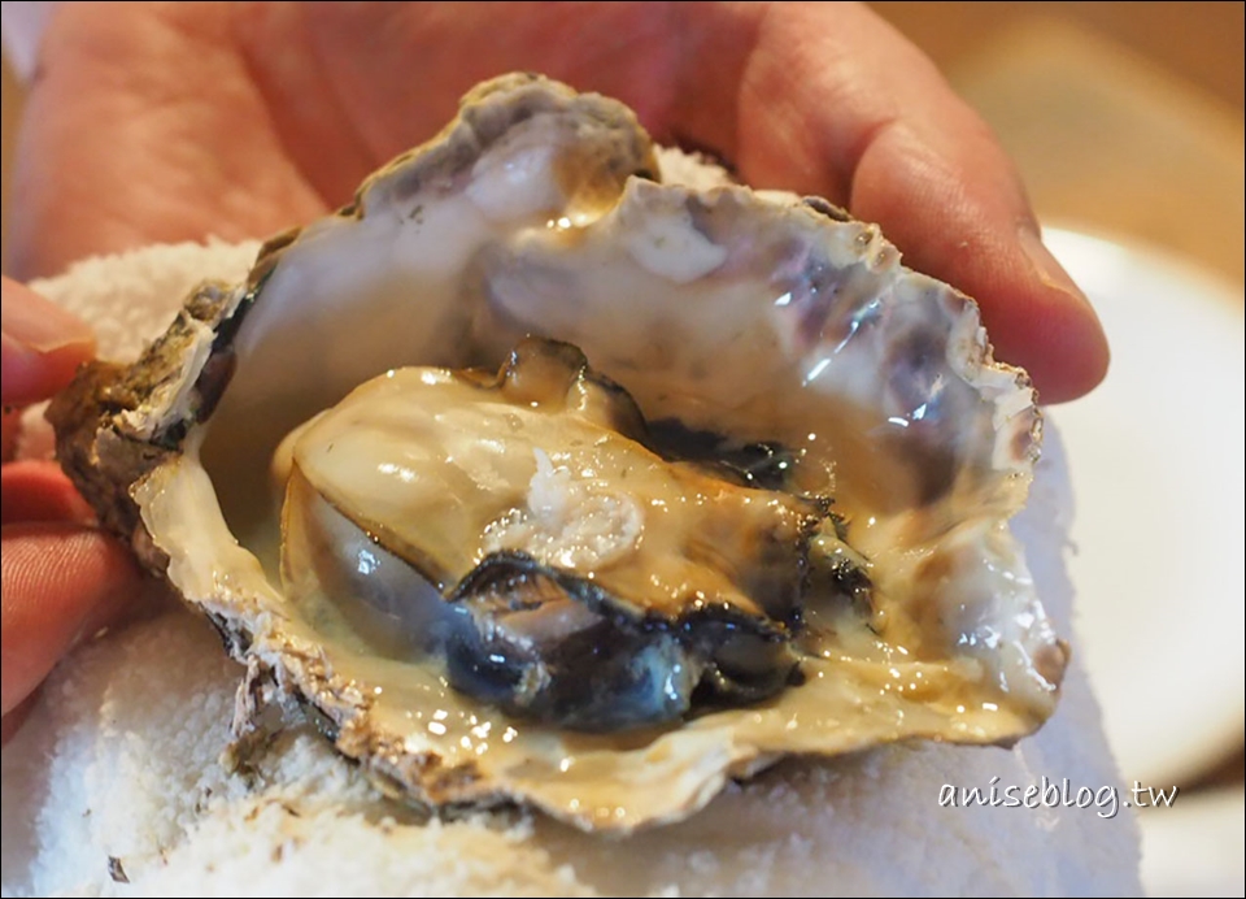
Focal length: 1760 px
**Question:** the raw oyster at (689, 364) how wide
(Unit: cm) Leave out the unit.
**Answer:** 7.4

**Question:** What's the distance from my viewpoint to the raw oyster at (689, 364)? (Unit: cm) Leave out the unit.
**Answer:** 20.2

